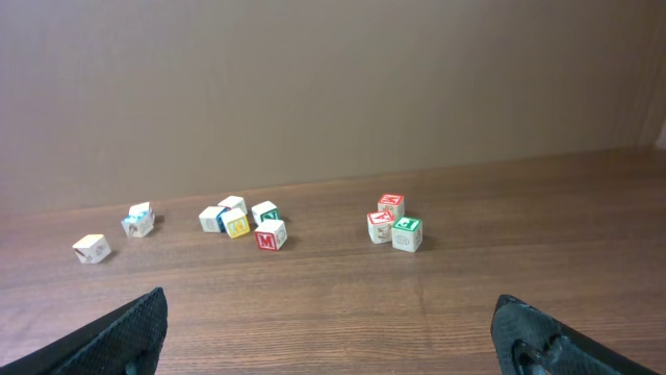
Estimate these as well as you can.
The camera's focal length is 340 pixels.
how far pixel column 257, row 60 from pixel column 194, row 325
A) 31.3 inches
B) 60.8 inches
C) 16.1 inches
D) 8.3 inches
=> C
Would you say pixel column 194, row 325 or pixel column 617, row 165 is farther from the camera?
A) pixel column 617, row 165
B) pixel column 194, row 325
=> A
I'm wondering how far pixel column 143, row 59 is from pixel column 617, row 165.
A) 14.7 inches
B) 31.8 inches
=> B
